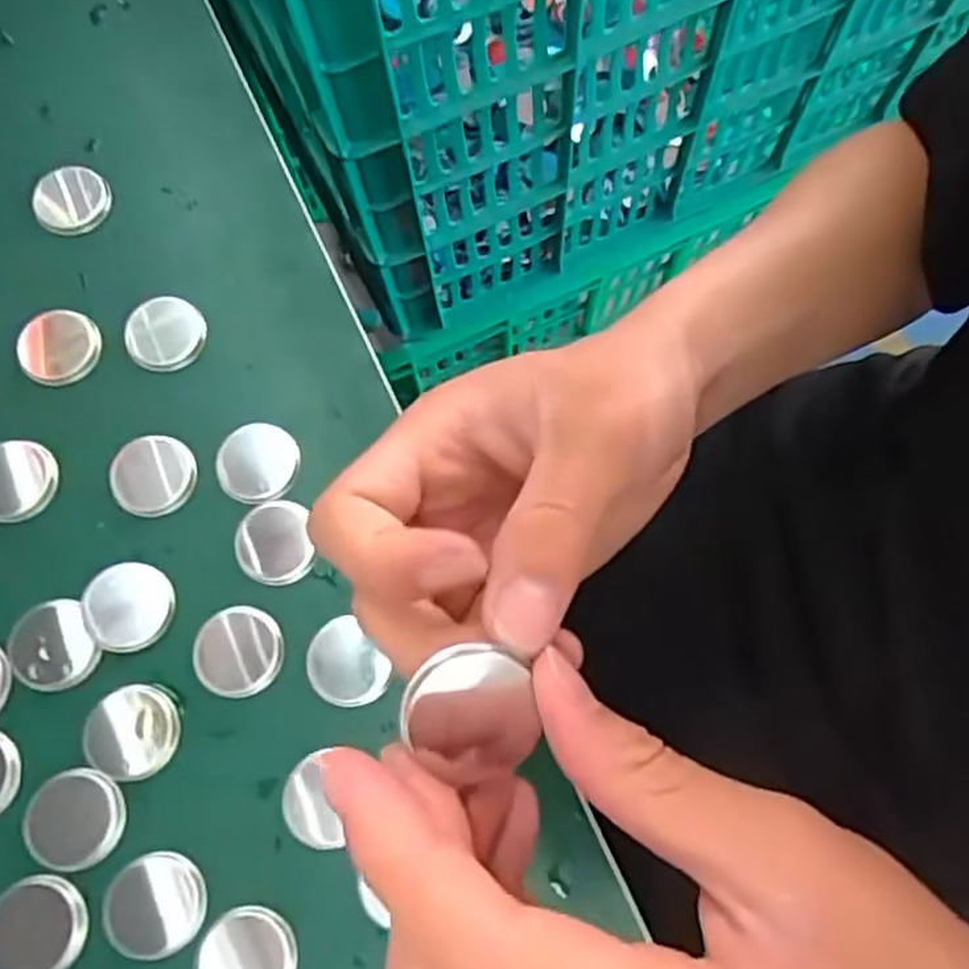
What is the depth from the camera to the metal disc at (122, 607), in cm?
29.3
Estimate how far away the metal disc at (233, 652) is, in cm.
29.1
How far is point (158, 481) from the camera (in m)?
0.306
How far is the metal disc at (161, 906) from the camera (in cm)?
26.7
